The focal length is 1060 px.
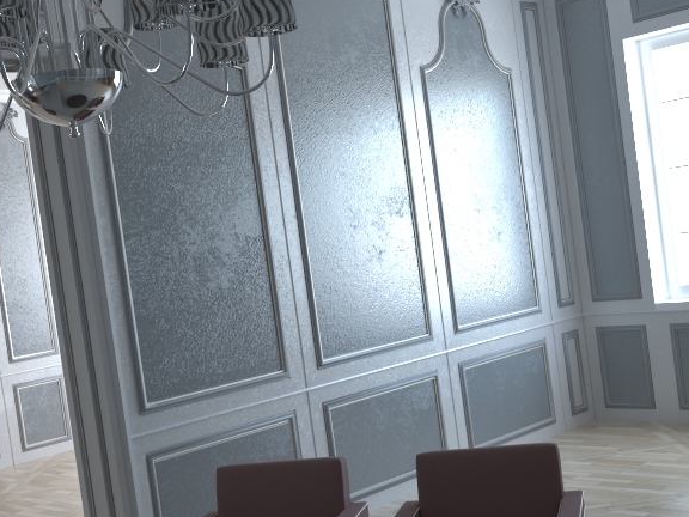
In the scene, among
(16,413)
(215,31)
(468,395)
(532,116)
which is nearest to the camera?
(215,31)

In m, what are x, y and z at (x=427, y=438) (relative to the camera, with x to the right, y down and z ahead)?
(0.43, 0.93, 5.47)

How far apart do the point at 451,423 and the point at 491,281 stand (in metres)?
0.85

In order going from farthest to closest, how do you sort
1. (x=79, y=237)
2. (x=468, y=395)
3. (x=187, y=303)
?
(x=468, y=395)
(x=187, y=303)
(x=79, y=237)

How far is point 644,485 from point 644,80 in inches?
99.9

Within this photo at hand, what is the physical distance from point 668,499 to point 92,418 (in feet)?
8.26

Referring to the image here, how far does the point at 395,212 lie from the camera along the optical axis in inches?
214

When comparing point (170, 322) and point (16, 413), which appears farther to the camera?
point (16, 413)

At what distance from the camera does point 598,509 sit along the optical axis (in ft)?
15.3

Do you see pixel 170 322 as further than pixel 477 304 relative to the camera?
No

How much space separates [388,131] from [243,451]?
6.02 feet

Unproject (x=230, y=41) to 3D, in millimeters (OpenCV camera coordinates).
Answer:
(-265, -503, 2466)

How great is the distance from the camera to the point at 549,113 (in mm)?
6471

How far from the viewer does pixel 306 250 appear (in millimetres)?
4954

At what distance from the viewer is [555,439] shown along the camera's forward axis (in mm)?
6181

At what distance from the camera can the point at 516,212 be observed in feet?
20.3

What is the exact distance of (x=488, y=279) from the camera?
5.94m

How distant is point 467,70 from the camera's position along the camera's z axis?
5.95 m

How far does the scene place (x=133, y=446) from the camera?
4.22 meters

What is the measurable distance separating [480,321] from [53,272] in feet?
8.11

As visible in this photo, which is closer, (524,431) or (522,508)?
(522,508)

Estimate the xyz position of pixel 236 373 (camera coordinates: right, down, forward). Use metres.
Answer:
(-0.47, 0.50, 4.62)

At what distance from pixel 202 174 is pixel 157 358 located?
825mm
